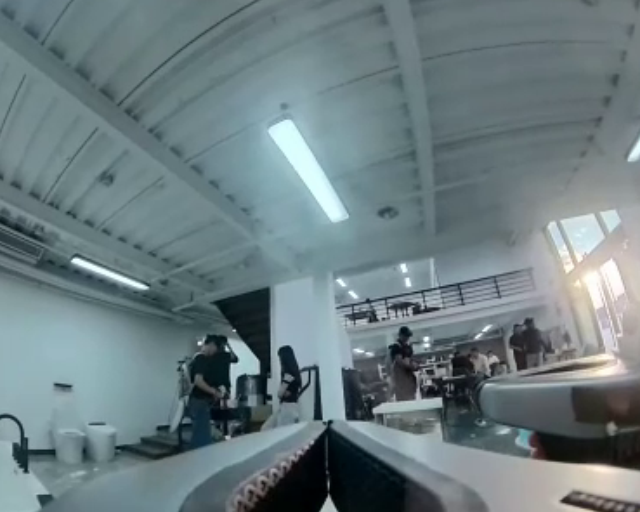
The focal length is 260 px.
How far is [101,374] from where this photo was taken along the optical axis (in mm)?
3241

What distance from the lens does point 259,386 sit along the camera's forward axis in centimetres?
410.8

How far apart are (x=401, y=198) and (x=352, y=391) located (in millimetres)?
2865

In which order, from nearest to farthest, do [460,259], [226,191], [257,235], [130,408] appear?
1. [226,191]
2. [257,235]
3. [130,408]
4. [460,259]

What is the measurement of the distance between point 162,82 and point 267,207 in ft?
5.034

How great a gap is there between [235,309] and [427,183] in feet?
12.273

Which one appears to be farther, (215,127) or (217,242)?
(217,242)

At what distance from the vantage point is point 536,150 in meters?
2.061

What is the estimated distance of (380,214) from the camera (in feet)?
7.759

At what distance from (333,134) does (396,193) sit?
993 mm

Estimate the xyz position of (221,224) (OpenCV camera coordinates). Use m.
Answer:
(-1.137, -0.379, 2.958)

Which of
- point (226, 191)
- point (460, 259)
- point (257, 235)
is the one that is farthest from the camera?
point (460, 259)

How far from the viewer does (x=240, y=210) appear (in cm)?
271.2

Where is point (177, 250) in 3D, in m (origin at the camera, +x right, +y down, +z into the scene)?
(-1.906, -0.111, 3.308)

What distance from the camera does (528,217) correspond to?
2.755 meters

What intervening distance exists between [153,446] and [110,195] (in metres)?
3.973

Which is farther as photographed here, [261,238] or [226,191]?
[261,238]

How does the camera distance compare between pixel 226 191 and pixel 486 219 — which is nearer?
pixel 226 191

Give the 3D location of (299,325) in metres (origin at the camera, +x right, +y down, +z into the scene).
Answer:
(-0.313, 1.019, 3.748)

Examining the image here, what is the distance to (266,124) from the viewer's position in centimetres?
189.7

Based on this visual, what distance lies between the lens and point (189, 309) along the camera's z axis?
4.685 meters

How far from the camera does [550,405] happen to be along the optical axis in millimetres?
100

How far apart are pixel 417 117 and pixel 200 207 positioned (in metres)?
2.180
